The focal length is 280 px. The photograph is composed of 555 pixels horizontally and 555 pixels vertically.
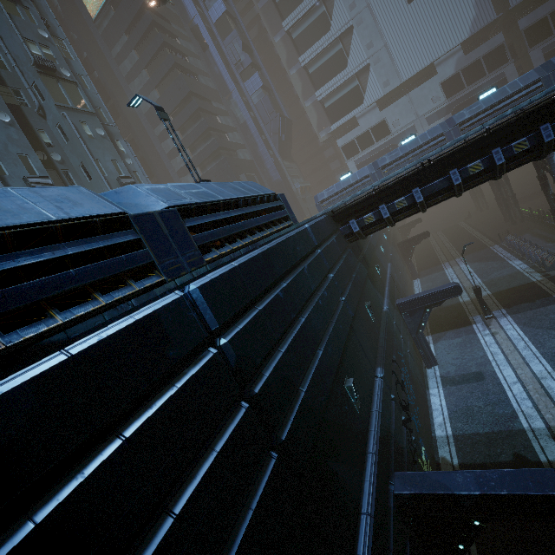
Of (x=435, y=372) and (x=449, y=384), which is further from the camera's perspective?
(x=435, y=372)

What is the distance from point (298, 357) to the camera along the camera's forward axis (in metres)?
5.75

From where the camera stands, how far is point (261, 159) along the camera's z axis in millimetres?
45781

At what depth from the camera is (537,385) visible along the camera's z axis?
13.3 meters

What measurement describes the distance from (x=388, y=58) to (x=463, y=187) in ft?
144

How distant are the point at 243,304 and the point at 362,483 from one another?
5372mm

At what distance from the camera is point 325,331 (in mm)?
7547

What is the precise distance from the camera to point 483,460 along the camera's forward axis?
11469 millimetres

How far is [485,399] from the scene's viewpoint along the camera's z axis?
14023mm

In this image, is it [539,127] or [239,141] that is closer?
[539,127]

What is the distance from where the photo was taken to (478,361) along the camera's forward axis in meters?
16.6

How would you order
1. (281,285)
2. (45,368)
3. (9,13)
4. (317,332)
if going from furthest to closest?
1. (9,13)
2. (317,332)
3. (281,285)
4. (45,368)

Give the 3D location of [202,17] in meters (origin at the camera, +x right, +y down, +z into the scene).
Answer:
(-11.67, -40.42, 43.19)

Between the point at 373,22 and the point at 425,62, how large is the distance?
32.3 ft

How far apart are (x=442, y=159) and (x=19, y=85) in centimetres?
2703

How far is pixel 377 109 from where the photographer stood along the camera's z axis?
44125mm

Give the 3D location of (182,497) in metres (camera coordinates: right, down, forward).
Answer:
(-1.00, 2.31, 2.92)

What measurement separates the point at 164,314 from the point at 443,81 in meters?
52.9

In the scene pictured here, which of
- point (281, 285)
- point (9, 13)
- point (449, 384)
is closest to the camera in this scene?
point (281, 285)

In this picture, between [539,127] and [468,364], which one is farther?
[468,364]

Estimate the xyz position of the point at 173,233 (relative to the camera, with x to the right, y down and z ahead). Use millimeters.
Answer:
(-1778, -751, 4762)

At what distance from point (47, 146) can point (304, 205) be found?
3580 cm

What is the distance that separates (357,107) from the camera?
45.6 m
